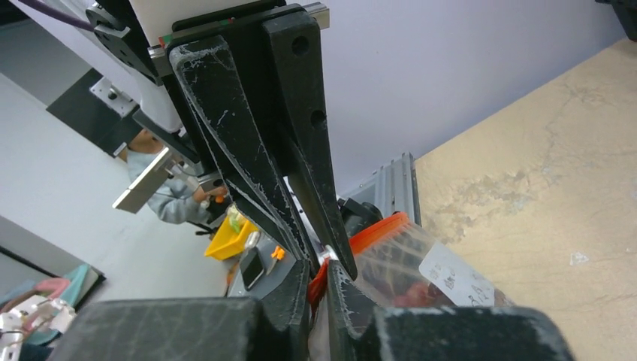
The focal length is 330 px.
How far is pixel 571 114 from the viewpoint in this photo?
0.47 meters

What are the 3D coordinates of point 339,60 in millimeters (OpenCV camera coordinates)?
(28, -234, 615)

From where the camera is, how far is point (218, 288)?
2.75m

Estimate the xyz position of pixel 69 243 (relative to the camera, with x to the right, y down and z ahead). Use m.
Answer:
(-1.731, 0.399, 2.188)

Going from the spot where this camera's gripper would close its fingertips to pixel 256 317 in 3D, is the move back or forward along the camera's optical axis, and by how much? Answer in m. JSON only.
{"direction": "back", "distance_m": 0.108}

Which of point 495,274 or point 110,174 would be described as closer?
point 495,274

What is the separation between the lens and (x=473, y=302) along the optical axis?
20.0cm

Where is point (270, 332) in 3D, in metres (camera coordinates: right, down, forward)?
(-0.007, 0.019, 0.042)

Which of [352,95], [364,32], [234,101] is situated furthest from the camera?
[352,95]

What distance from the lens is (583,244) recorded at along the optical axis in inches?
13.77

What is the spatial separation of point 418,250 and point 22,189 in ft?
9.20

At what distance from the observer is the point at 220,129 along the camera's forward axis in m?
0.13

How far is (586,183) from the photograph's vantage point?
0.39m

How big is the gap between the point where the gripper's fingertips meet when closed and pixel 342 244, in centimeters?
1.5

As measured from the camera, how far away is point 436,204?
56.0 cm

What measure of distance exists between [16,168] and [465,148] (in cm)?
278.0

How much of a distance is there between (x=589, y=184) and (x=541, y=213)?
62 millimetres

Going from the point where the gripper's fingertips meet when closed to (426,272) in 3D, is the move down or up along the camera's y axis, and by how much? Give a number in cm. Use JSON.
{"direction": "down", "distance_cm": 2.0}

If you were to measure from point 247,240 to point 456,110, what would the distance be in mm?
714

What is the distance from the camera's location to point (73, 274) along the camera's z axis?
2.14 meters

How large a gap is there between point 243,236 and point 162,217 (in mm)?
771

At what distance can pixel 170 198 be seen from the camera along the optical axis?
1.65 metres

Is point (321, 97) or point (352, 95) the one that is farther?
point (352, 95)

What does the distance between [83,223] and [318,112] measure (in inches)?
108.14

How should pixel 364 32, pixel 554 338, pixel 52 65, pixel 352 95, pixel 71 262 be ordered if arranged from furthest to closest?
pixel 52 65
pixel 71 262
pixel 352 95
pixel 364 32
pixel 554 338

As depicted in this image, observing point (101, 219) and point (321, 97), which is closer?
point (321, 97)

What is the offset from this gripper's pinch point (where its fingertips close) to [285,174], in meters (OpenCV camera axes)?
(-0.017, -0.041, 0.019)
